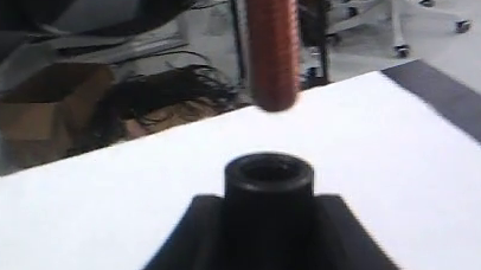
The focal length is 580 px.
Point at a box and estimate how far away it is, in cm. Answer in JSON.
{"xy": [42, 116], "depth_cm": 193.4}
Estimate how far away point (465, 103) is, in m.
0.699
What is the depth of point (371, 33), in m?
2.754
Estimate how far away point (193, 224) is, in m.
0.101
